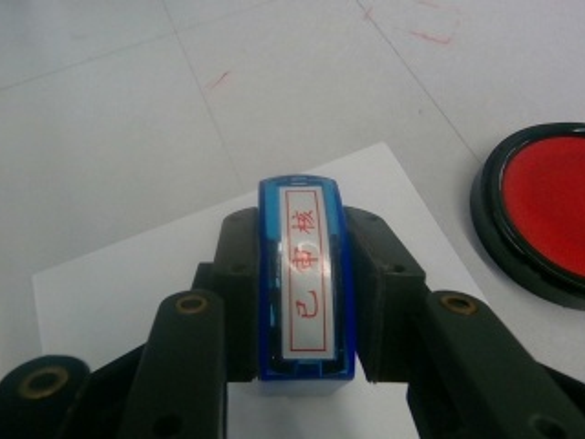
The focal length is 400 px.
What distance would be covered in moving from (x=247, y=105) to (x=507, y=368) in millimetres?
149

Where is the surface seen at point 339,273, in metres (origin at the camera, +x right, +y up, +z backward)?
(0.010, -0.011, -0.084)

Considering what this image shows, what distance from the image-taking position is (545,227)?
13.9 cm

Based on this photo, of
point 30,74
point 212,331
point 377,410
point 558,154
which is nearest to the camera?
point 212,331

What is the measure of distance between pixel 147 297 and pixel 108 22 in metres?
0.151

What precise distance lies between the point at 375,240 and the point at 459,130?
108mm

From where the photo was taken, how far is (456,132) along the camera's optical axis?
17.1 cm

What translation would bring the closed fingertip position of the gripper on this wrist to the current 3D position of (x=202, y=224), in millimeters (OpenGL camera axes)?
(-36, 5, -40)

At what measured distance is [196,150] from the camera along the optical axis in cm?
16.7

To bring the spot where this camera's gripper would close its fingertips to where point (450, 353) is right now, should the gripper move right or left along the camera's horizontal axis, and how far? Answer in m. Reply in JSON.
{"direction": "right", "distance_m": 0.023}

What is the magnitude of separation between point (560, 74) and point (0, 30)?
0.908 ft

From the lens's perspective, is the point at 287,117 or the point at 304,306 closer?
the point at 304,306

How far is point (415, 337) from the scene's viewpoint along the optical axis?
0.076 metres

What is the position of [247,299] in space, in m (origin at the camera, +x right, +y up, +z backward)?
(-0.009, -0.015, -0.075)

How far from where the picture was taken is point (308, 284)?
0.265ft

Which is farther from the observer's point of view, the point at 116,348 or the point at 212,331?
the point at 116,348

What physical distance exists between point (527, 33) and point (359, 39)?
3.10 inches

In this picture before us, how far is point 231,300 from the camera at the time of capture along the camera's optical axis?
0.075 meters

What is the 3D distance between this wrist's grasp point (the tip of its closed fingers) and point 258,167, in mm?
60

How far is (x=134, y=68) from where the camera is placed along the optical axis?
187 millimetres

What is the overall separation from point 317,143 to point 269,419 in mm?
106

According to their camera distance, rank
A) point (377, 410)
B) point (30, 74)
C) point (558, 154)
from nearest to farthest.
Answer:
point (377, 410) → point (558, 154) → point (30, 74)

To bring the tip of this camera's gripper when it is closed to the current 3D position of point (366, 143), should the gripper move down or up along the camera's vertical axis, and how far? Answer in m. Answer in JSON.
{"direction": "up", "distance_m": 0.038}

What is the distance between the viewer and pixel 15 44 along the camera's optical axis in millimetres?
195

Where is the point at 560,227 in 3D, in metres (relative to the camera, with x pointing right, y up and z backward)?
(0.089, -0.003, -0.139)

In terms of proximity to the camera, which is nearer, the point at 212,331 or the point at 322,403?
the point at 212,331

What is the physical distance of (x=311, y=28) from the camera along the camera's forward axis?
0.647ft
